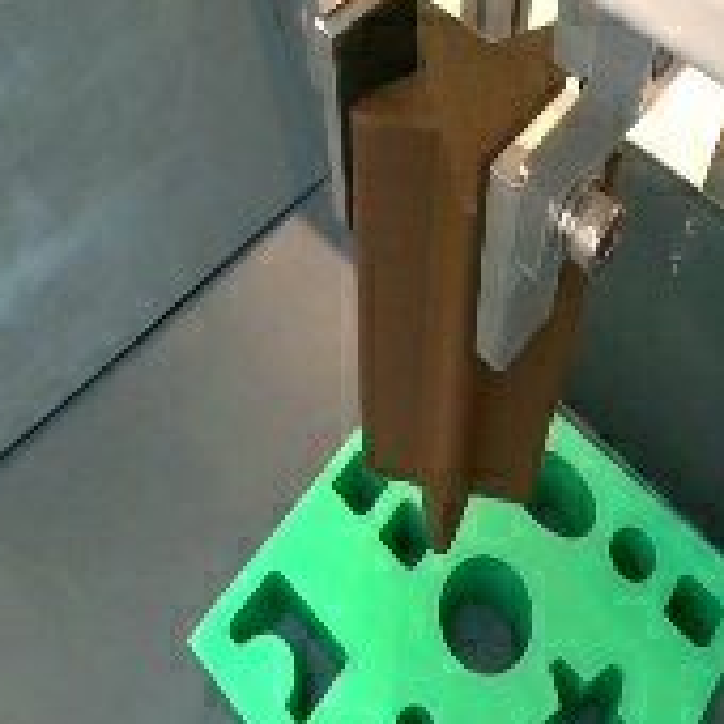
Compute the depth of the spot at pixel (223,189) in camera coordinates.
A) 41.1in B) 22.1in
B
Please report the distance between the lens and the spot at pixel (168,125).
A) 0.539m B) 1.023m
A
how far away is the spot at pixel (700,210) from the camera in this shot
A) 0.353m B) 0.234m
A
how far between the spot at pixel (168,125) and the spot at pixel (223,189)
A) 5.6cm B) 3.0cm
A
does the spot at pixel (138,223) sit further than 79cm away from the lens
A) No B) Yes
A
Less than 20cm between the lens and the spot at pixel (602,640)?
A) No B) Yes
A
